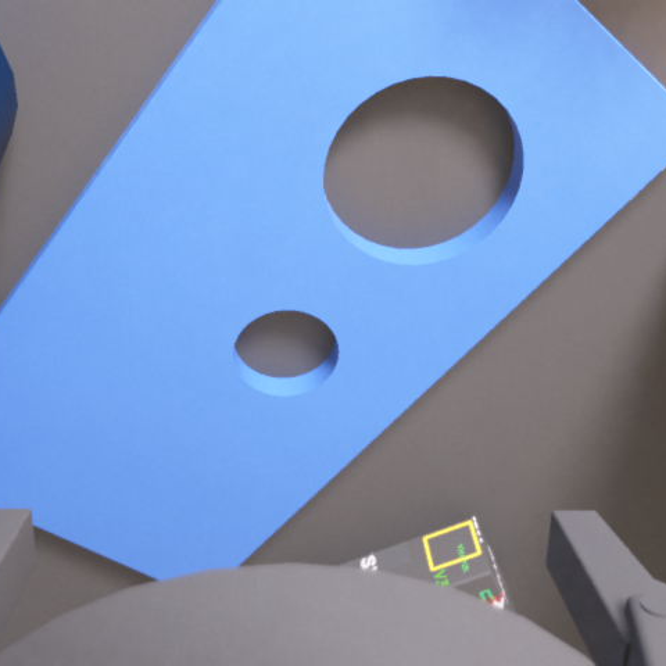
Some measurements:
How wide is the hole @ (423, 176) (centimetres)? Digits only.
5.0

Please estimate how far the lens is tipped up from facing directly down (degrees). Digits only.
35

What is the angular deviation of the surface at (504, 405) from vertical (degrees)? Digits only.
90

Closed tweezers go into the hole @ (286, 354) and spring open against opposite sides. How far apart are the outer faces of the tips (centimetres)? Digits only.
3.0

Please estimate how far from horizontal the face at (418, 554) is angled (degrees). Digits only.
90

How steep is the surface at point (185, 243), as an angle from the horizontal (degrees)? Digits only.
0

